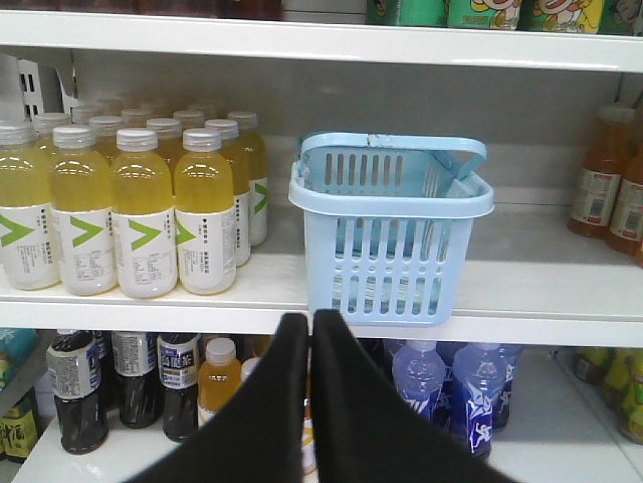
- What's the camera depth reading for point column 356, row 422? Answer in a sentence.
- Its depth is about 72 millimeters.
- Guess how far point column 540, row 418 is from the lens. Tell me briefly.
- 824 millimeters from the camera.
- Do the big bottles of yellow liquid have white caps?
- Yes, the big bottles of yellow liquid have white caps.
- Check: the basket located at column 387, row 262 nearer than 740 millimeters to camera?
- yep
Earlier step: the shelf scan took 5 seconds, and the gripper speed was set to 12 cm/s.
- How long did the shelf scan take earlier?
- The shelf scan took 5 seconds.
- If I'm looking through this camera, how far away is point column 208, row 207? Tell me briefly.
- Maybe 533 millimeters.
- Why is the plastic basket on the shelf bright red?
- The basket isn't red; it's light blue.
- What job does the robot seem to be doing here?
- It seems to be reaching toward store shelves to handle the goods or the basket on them.
